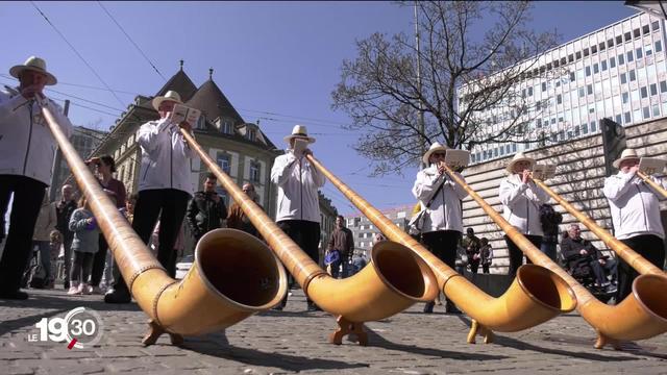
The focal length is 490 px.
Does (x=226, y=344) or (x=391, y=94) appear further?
(x=391, y=94)

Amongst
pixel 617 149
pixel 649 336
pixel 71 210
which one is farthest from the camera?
pixel 617 149

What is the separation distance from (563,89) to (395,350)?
83355mm

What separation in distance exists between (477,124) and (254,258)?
1728cm

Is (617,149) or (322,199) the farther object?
(322,199)

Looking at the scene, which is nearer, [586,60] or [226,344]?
[226,344]

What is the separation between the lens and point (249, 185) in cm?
767

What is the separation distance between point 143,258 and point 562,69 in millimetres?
20285

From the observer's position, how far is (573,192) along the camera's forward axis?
55.1 ft

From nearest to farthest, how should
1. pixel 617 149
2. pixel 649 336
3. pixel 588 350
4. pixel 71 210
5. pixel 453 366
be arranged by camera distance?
pixel 453 366 < pixel 649 336 < pixel 588 350 < pixel 71 210 < pixel 617 149

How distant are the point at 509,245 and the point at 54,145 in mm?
5147

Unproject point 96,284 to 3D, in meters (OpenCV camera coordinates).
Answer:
(-3.27, 1.34, 6.79)

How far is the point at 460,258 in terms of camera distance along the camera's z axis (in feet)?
38.1

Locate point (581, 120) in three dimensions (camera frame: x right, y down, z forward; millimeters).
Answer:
(36958, -10037, 73625)

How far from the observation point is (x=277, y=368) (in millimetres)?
2094

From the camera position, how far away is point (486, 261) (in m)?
14.0

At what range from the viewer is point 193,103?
4241 cm

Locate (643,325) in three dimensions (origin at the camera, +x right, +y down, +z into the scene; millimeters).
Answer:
(1744, 777, 2773)

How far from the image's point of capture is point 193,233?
7000 millimetres

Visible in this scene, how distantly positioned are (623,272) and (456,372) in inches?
145

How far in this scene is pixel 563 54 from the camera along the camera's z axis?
77375 mm

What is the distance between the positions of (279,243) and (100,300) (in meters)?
3.33

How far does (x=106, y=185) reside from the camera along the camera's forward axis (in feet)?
20.4
